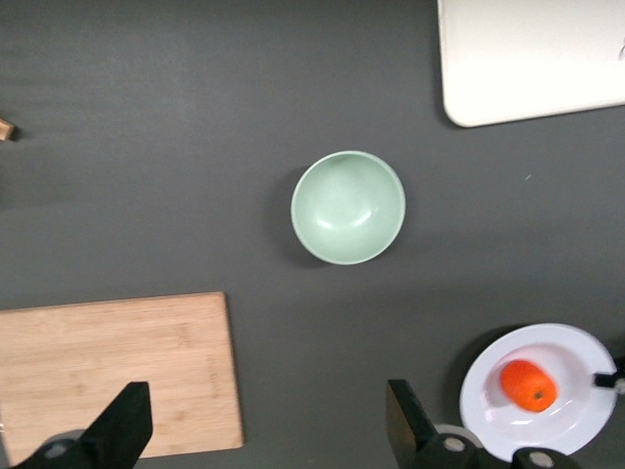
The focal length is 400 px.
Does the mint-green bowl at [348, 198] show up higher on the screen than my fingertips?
yes
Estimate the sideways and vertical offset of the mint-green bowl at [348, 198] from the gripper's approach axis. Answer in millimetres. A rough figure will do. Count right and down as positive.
(79, -103)
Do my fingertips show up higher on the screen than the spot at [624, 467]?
yes
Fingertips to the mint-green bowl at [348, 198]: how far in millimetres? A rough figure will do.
390
